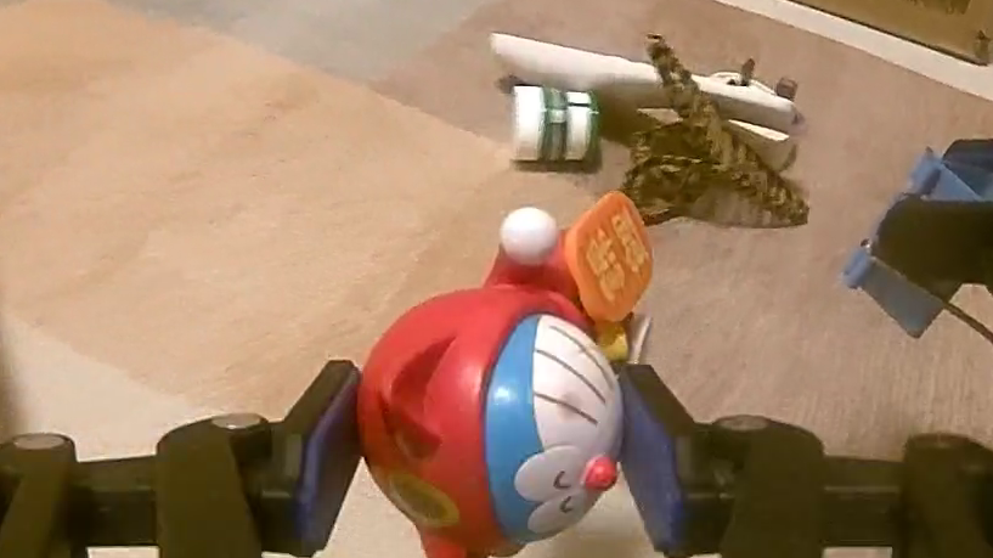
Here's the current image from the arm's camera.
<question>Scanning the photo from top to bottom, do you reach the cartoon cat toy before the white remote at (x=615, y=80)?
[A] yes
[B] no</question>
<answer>[B]</answer>
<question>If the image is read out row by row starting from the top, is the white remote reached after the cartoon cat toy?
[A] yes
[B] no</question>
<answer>[B]</answer>
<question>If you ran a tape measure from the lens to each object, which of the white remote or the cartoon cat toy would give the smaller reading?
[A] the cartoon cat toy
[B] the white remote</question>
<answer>[A]</answer>
